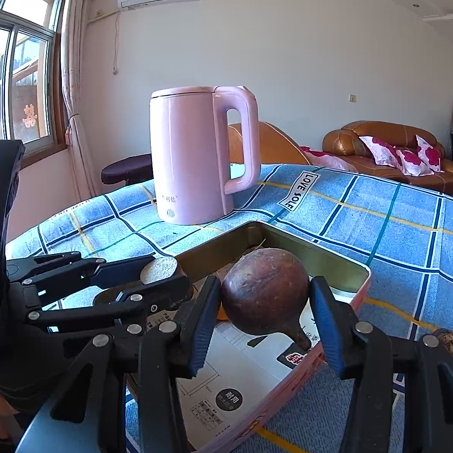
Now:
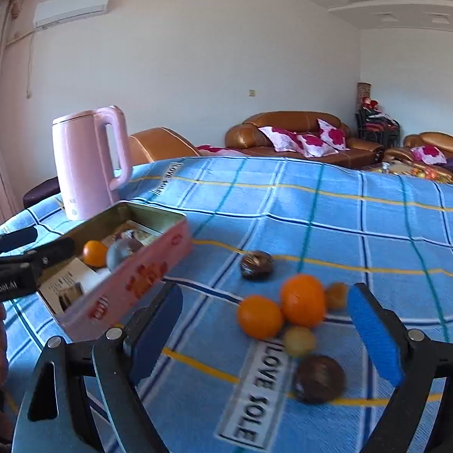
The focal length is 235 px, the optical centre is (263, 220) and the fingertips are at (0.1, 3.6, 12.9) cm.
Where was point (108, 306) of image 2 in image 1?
[263, 415]
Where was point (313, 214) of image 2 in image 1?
out of view
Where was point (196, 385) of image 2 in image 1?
out of view
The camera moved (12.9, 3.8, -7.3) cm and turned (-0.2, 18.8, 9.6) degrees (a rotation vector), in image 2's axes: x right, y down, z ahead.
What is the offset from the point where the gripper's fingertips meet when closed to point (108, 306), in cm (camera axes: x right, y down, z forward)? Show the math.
In image 1: (263, 415)
Lens distortion: too large to triangulate
Estimated depth ≈ 17.1 cm
Right of the camera ≈ -14.3 cm
Down from the camera ≈ 7.9 cm
From the fingertips = (right, down, depth) − fingertips = (-14.3, 7.9, 17.1) − (0.1, 3.6, 12.9) = (-14.4, 4.3, 4.2) cm
If I closed now, would that point be between the fingertips? no
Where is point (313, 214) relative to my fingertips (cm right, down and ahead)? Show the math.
In image 1: out of view, so can't triangulate
Estimated depth ≈ 35.0 cm
Right of the camera = (x − centre x) × depth / focal length = (313 − 263) × 35.0 / 235 = 7.4 cm
Down from the camera = (y − centre y) × depth / focal length = (214 − 220) × 35.0 / 235 = -0.9 cm
From the fingertips = (right, down, depth) − fingertips = (7.4, -0.9, 35.0) − (0.1, 3.6, 12.9) = (7.3, -4.5, 22.1) cm
If I closed now, would that point be between the fingertips? no
